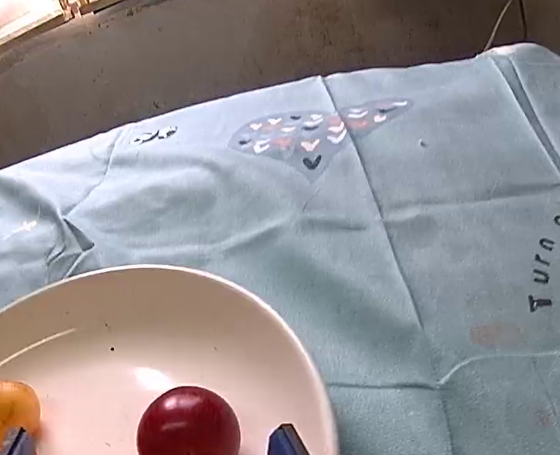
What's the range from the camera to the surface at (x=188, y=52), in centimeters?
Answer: around 92.6 centimeters
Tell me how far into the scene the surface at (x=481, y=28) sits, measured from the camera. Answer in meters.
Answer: around 0.881 meters
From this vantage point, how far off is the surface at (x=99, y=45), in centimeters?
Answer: around 89.9 centimeters
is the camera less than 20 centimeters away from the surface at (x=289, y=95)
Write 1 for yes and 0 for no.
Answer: 0
